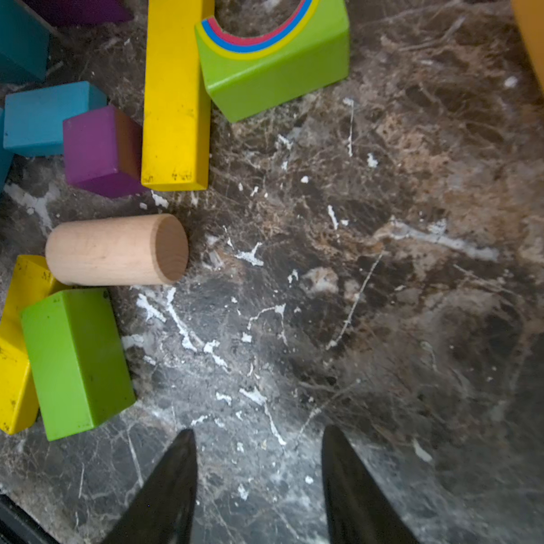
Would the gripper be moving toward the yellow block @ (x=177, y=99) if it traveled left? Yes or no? yes
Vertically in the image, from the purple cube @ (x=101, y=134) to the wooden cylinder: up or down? down
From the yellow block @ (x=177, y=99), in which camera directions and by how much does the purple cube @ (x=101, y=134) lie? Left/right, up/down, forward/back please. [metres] left: 0.032 meters, then down: 0.018 meters, then back: 0.006 meters
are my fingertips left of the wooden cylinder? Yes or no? no
